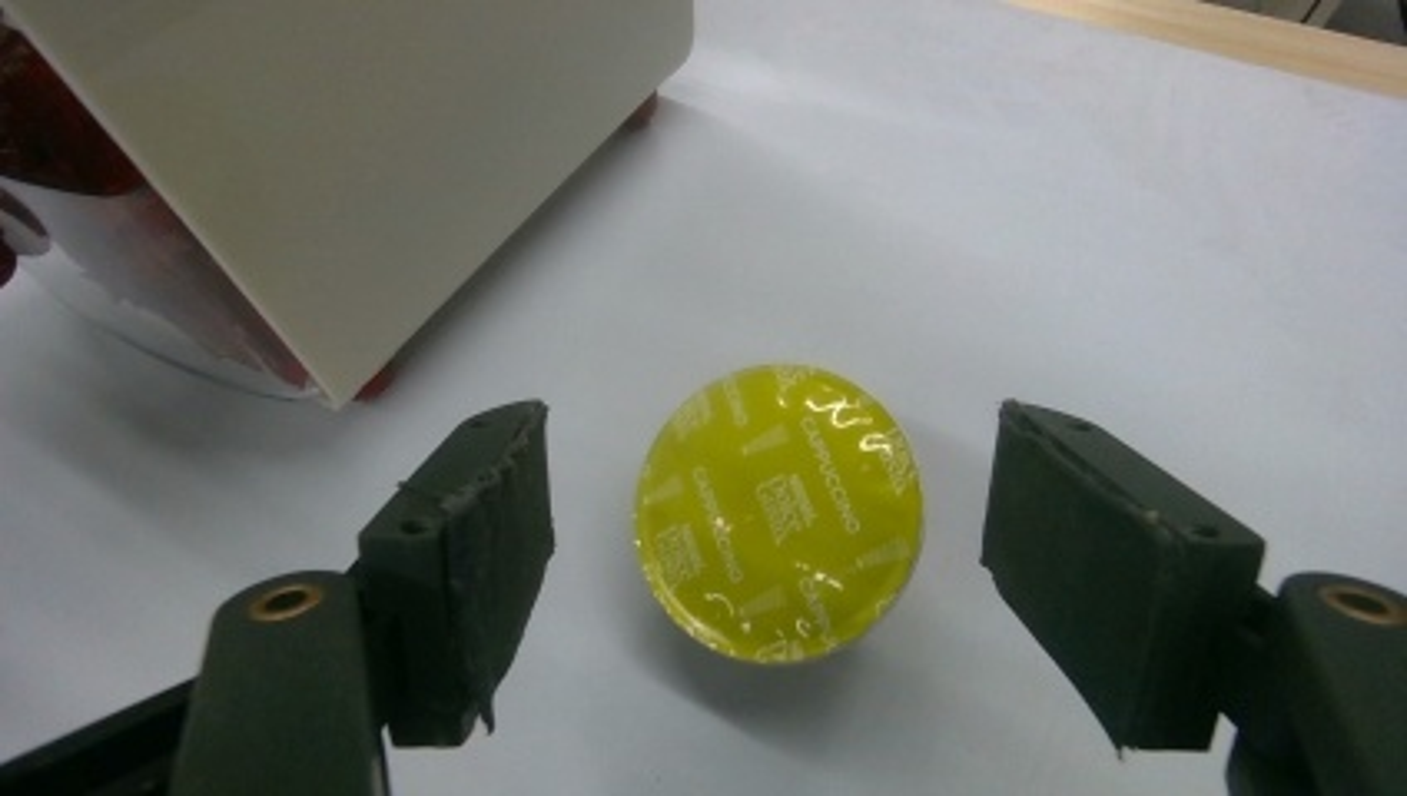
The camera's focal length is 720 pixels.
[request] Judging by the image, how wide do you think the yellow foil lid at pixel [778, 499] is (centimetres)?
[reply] 5.0 centimeters.
